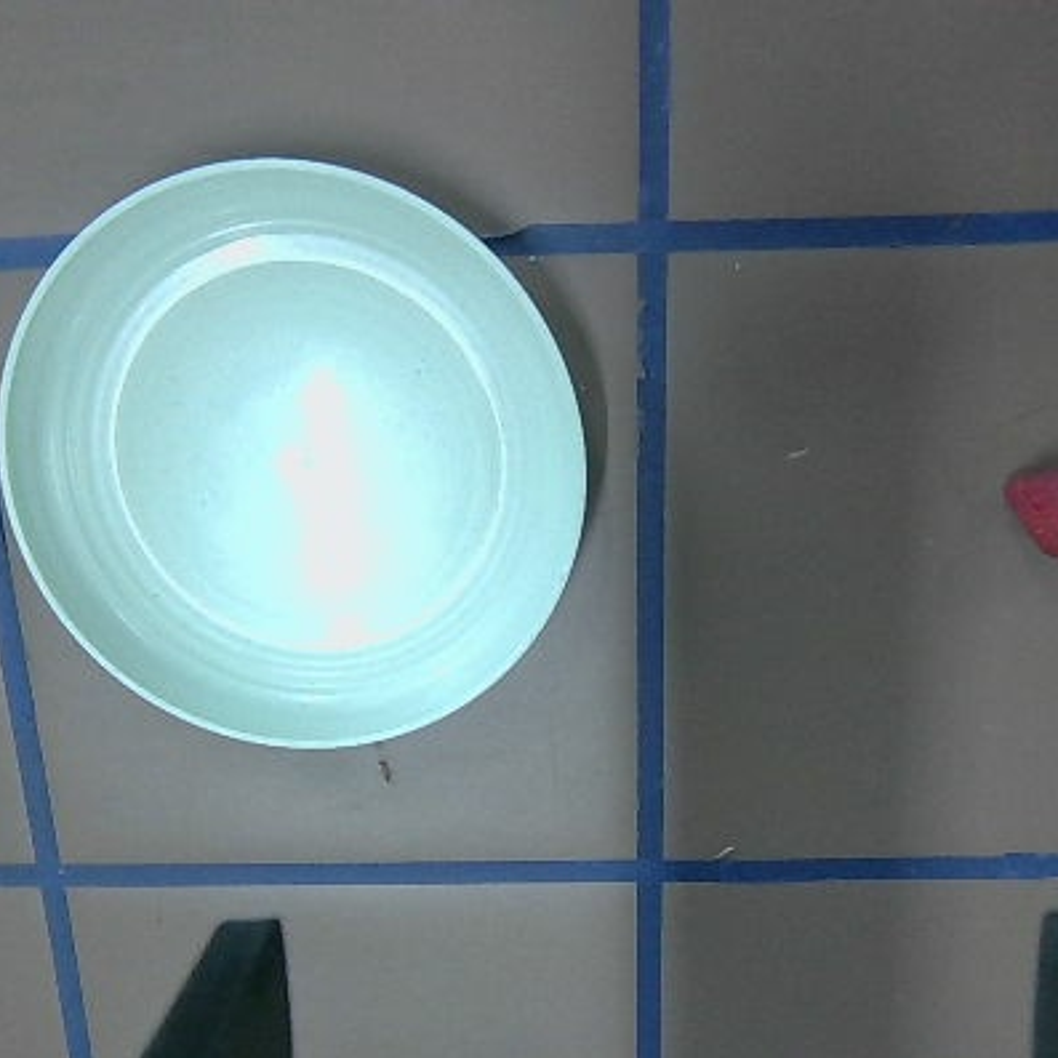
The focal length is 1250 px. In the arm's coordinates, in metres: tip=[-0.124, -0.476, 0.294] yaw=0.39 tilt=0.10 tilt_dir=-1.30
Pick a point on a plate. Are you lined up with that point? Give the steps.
Plate: pixel (291, 441)
Going straight down, the gripper lands at: (630, 498)
Offset right in the image ≈ -0.117 m
Offset up in the image ≈ 0.023 m
Image right, in the arm's axes = (cos(yaw), sin(yaw)) = (cos(0.39), sin(0.39)) = (0.925, 0.380)
Image up, in the arm's axes = (-sin(yaw), cos(yaw)) = (-0.380, 0.925)
Move = offset right × image right + offset up × image up = -0.117 × (0.925, 0.380) + 0.023 × (-0.380, 0.925) = (-0.117, -0.023) m
Goal = tip + move = (-0.124, -0.476) + (-0.117, -0.023) = (-0.241, -0.499) m
Distance to move = √((-0.117)² + (-0.023)²) = 0.119 m
Lined up (within 0.02 m)? 0.119 ≥ 0.02, so no
